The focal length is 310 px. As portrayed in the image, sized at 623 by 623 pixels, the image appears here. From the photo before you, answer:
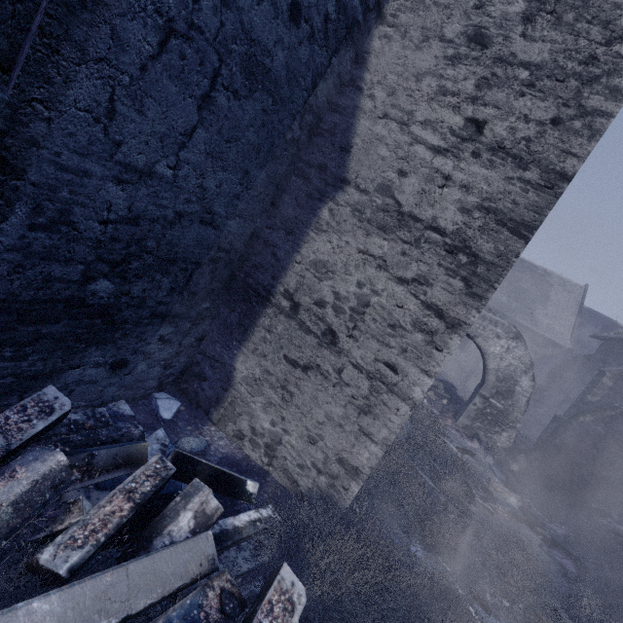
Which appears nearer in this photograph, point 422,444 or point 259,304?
point 259,304

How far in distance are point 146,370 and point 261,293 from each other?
58.5 inches

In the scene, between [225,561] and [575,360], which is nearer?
[225,561]

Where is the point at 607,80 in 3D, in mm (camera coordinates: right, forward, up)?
(2602, 2734, 2029)

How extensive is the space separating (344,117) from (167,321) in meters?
2.92

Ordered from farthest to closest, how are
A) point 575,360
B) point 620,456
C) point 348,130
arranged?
point 575,360, point 620,456, point 348,130

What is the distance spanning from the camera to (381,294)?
129 inches

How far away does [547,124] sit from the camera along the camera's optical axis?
286 centimetres

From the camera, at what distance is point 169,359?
357 centimetres

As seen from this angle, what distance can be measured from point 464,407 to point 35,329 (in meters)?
11.9

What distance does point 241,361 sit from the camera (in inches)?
148

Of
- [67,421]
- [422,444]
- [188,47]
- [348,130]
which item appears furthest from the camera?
[422,444]

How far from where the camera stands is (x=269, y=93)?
2.69 meters

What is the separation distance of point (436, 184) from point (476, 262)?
0.88m

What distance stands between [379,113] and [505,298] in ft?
95.5

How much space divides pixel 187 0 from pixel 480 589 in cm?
586

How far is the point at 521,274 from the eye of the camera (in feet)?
95.0

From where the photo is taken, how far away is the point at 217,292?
3.63 meters

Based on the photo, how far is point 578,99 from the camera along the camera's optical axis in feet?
9.17

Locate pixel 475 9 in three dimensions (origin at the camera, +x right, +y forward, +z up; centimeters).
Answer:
(162, 308, 299)

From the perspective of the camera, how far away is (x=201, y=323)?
371 cm

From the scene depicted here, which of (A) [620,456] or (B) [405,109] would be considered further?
(A) [620,456]

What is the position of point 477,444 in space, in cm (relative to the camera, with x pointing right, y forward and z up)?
(527, 990, -422)
